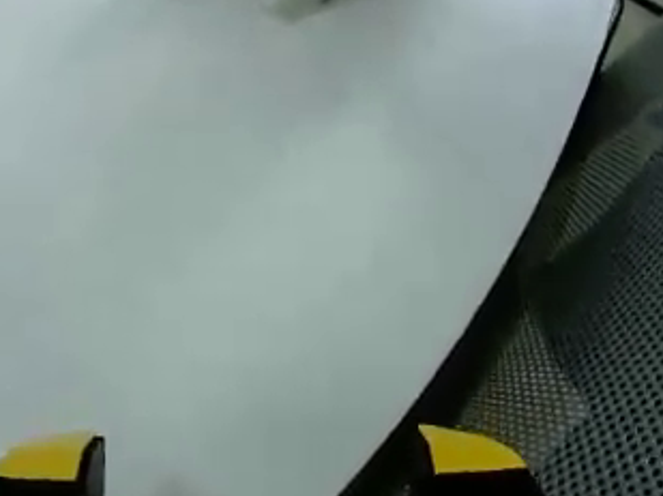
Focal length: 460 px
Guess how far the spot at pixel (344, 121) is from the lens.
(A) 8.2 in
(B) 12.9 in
(A)

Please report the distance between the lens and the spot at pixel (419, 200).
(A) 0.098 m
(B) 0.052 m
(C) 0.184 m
(C)

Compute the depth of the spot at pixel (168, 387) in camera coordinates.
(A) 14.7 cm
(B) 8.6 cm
(A)

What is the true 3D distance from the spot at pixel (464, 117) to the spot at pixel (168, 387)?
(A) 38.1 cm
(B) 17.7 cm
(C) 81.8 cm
(B)

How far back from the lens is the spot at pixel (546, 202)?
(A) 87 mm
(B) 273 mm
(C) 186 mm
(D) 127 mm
(C)

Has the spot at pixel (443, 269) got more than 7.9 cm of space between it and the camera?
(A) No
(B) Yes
(B)

